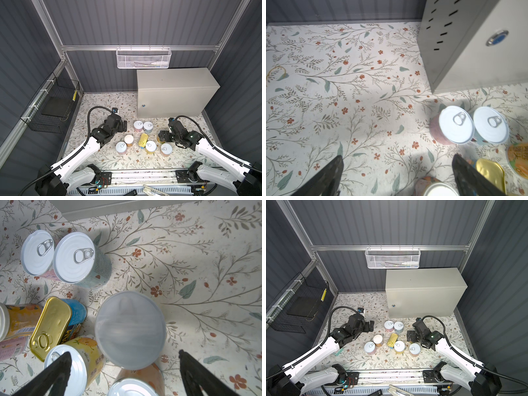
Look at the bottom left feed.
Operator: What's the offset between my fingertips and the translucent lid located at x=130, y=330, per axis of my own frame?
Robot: Right: 6 millimeters; up: 7 millimeters; forward: 25 millimeters.
